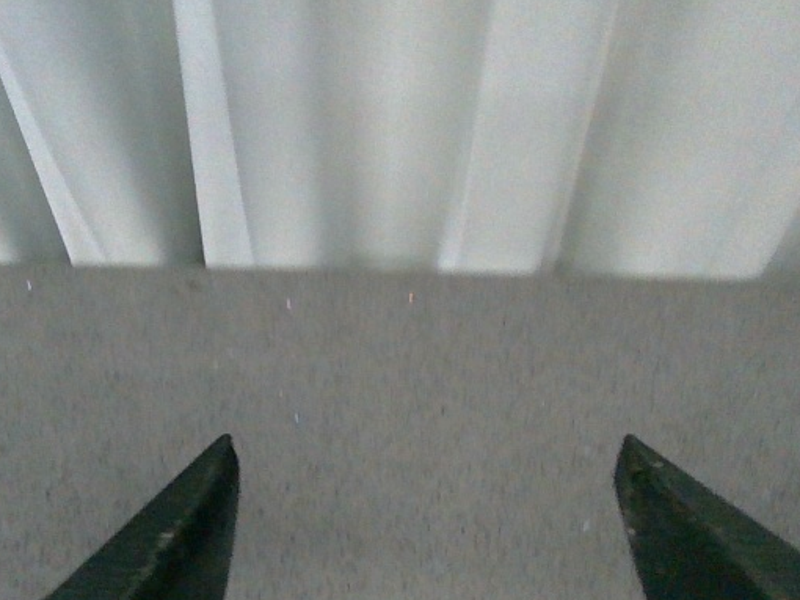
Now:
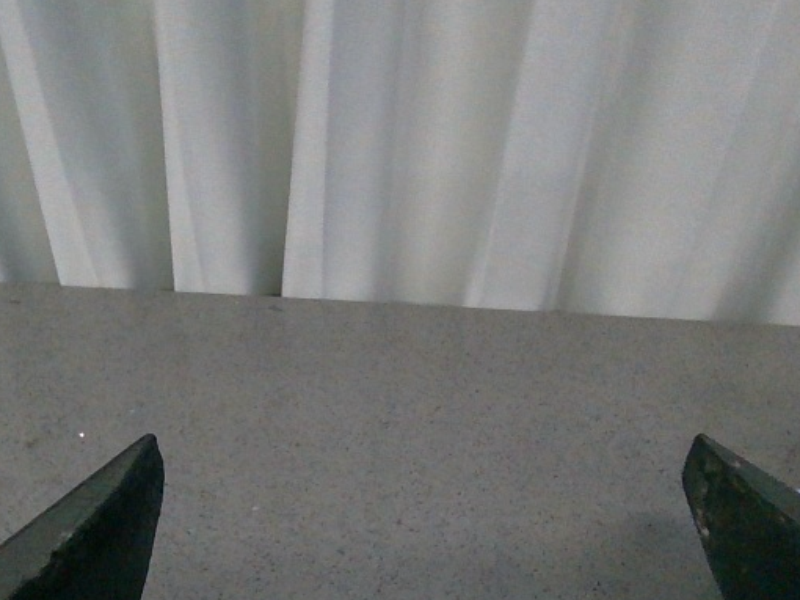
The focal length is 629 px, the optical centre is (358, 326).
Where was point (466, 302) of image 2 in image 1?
[441, 267]
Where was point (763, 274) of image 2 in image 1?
out of view
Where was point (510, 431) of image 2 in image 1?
[485, 479]
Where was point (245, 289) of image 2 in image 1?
[159, 260]
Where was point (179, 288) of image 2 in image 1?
[75, 260]
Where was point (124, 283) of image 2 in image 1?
[7, 257]
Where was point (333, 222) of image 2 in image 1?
[254, 172]
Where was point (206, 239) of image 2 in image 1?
[92, 201]
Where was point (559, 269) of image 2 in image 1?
[562, 219]
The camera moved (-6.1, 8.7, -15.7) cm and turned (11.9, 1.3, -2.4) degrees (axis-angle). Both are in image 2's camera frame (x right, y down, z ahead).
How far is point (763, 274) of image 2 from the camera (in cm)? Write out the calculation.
In image 1: out of view, so can't triangulate
Depth by eye ~ 65.3 cm
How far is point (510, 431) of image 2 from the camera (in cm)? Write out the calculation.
In image 1: (485, 479)
Lens distortion: small
Corrected for the turn = (485, 479) rotated by (-11.9, -1.3, 2.4) degrees = (470, 631)
Disparity in y = 631 - 431 = 200 px
Pixels from centre = 631 - 326 = 305 px
Depth = (focal length * move down - pixels from centre * move ahead) / disparity = (629 * 8.7 - 305 * (-15.7)) / 200 = (5472.3 - (-4788.5)) / 200 = 10260.8 / 200 = 51.3 cm
